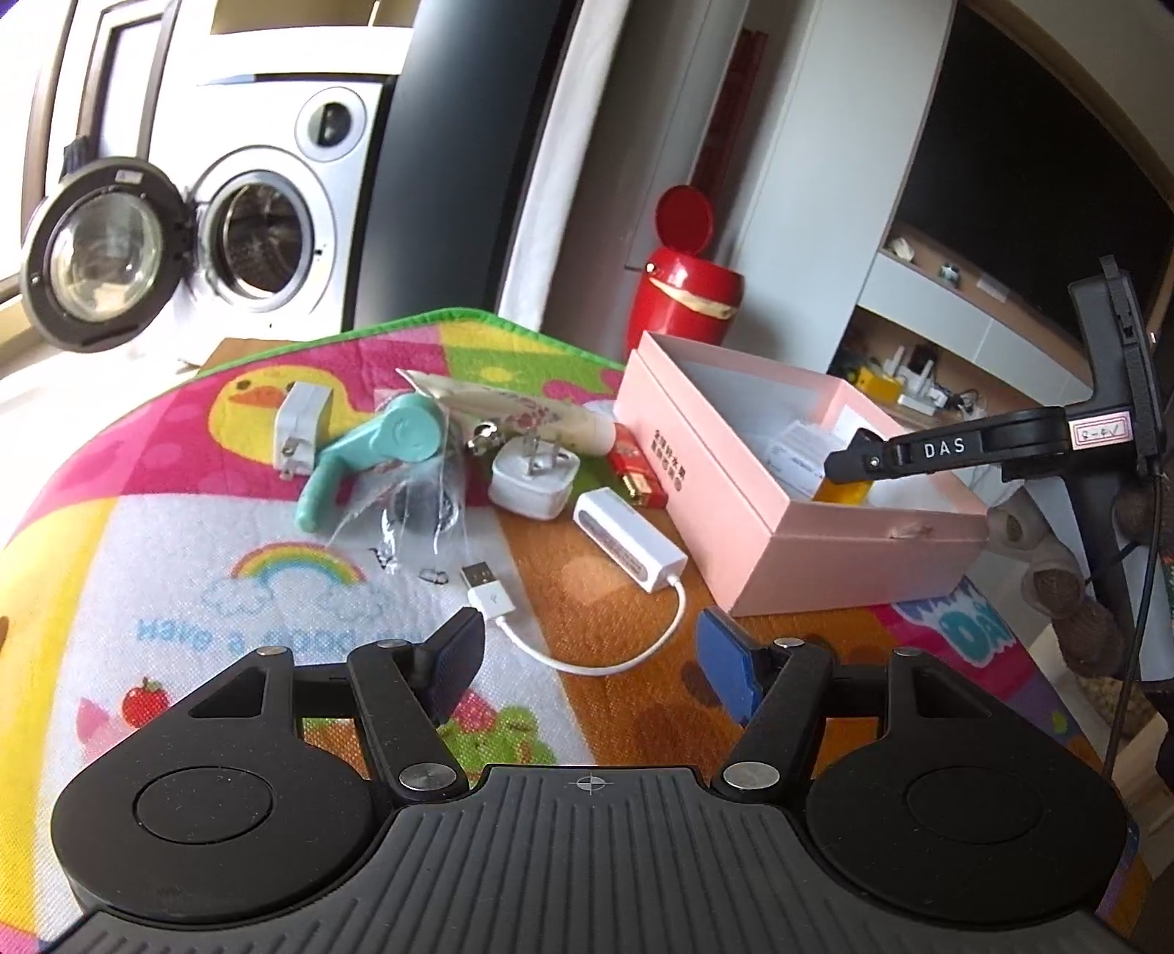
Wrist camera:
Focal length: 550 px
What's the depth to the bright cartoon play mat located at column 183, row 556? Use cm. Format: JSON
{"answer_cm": 17.9}
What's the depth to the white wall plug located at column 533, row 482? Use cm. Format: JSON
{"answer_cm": 26.8}
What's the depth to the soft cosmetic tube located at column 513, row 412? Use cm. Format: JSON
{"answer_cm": 27.6}
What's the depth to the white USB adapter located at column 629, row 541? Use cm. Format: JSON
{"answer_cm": 25.7}
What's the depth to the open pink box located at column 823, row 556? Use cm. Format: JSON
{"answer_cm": 24.6}
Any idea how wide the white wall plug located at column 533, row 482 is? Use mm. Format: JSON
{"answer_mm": 41}
